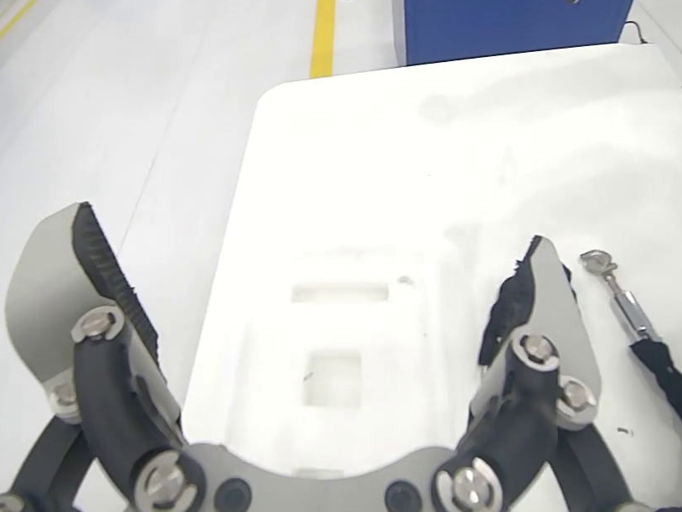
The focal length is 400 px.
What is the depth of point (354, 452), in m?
0.310
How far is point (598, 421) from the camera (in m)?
0.315
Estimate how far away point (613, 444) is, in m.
0.303
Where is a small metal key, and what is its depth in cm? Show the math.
Position in the image: (598, 264)
Endpoints: (590, 250), (648, 339)
Apparent size = sqrt((648 - 590)^2 + (339 - 250)^2) = 106 px
Physical size: about 9.5 cm
Distance = focal length * physical size / apparent size = 400 * 9.5 / 106 = 35.8 cm
